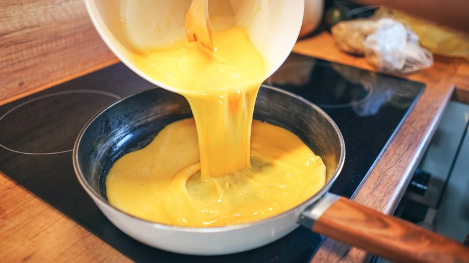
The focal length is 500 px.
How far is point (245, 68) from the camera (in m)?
0.56
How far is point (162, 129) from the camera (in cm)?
65.6
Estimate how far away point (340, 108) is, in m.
0.69
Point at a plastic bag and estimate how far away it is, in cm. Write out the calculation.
Location: (383, 44)
Opposite edges: (332, 27), (432, 61)
Apparent span = √((432 − 332)² + (61 − 27)²) = 106 px
Real span ≈ 17.0 cm
Depth = focal length × real span / apparent span = 500 × 17.0 / 106 = 80.2 cm
